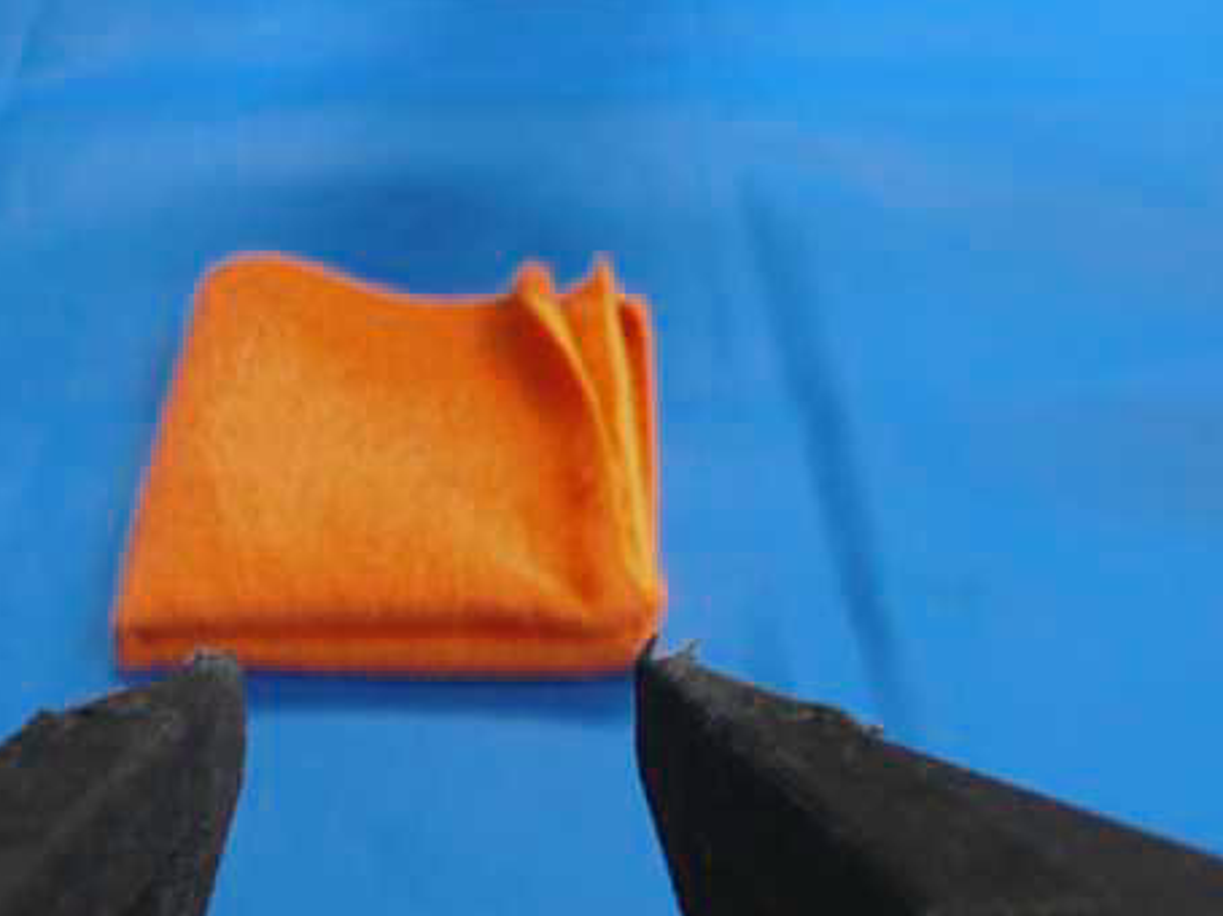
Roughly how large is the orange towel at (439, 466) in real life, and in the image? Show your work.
Physical size ≈ 13.9 cm
Edges: (152, 460), (656, 471)
Size in pixels = sqrt((656 - 152)^2 + (471 - 460)^2) = 504 px
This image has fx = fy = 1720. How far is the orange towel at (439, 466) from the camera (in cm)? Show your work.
Distance from the camera = focal length * physical size / size in pixels = 1720 * 13.9 / 504 = 47.4 cm
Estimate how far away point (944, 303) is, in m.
0.545
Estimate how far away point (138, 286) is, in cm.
56.9
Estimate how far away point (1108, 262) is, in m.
0.557
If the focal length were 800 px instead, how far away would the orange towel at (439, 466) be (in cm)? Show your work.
Distance from the camera = focal length * physical size / size in pixels = 800 * 13.9 / 504 = 22.1 cm
